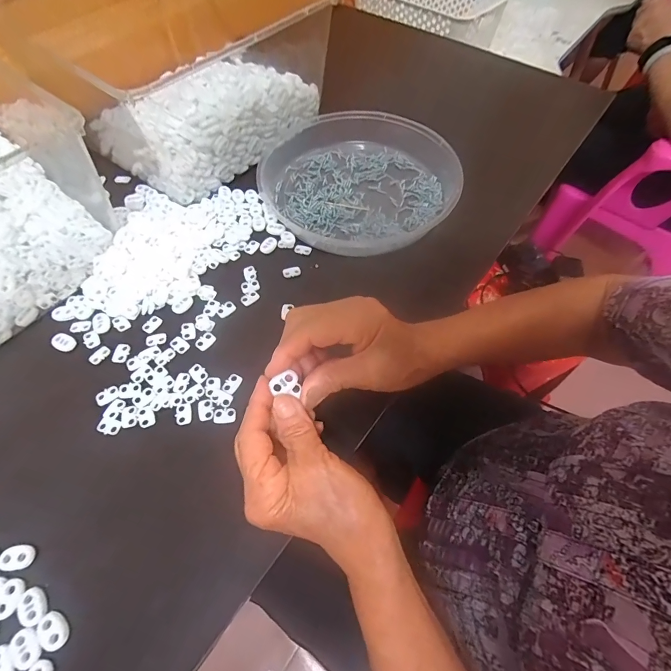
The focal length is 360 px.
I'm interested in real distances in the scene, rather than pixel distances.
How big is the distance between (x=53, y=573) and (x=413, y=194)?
0.494 metres

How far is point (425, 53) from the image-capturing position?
0.691 m

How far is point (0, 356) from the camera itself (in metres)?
0.340

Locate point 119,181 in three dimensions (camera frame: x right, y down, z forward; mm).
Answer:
(-277, -198, 466)

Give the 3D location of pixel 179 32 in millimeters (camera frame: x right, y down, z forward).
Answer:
(-253, -493, 590)

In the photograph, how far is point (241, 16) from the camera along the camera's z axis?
0.645 m

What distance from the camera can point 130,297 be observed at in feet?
1.196

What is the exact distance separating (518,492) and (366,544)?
0.564 ft

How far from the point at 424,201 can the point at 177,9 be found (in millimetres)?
511

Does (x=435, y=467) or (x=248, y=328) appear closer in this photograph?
(x=248, y=328)

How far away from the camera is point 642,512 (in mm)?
209

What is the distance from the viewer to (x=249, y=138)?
44.6cm

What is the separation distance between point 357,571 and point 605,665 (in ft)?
0.437

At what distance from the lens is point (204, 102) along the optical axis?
425mm

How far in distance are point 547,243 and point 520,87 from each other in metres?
0.475

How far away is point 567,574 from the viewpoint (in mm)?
228

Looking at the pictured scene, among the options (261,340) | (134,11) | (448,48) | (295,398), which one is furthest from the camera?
(448,48)

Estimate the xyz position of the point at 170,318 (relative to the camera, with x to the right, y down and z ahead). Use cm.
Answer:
(-16.4, -1.7, 36.2)

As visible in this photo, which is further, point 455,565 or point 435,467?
point 435,467

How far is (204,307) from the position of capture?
367mm

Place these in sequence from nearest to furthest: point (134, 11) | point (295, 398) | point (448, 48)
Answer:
point (295, 398)
point (134, 11)
point (448, 48)

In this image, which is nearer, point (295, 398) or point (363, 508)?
point (363, 508)

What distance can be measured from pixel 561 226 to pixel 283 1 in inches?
32.20
